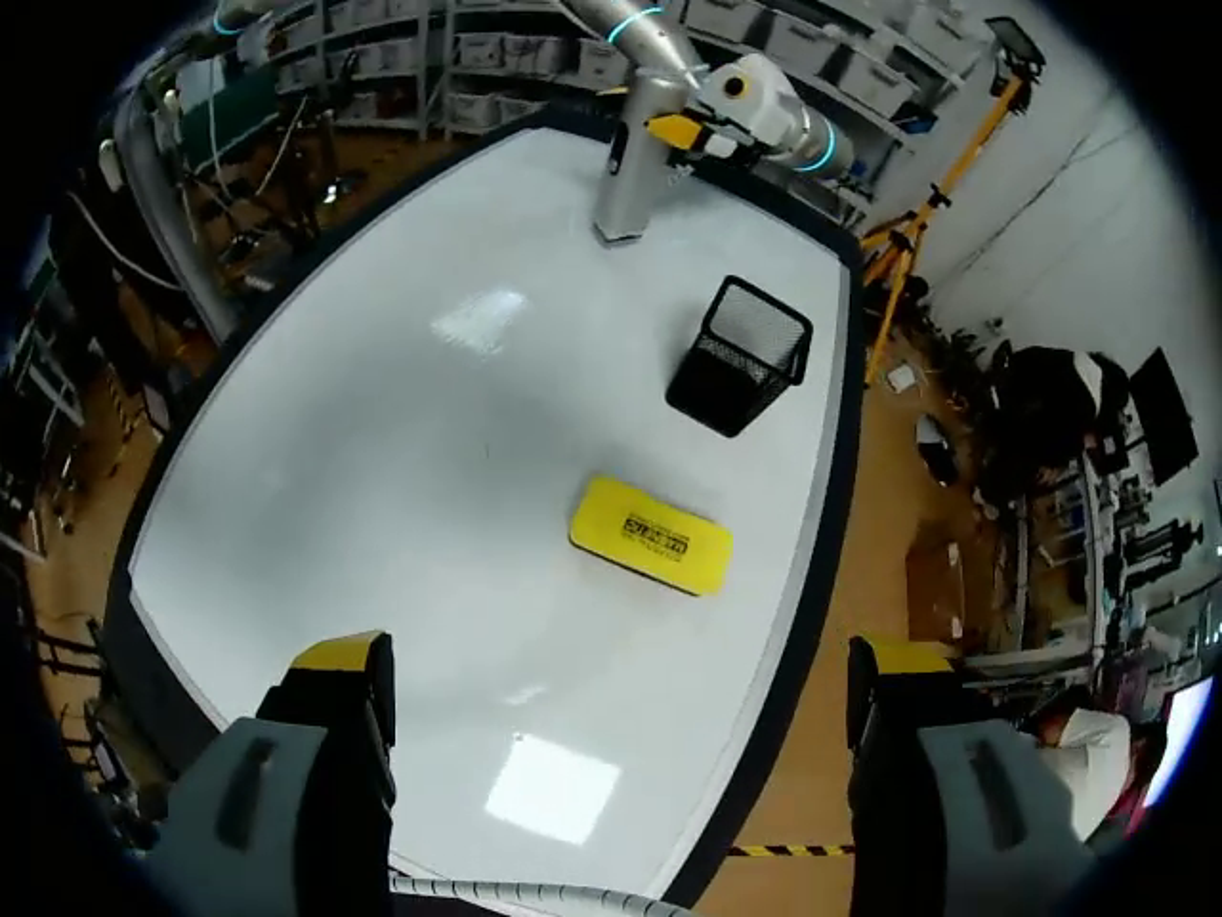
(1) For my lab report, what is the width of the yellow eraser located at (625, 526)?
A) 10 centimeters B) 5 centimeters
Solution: B
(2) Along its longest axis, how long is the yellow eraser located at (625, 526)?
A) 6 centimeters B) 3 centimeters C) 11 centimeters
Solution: C
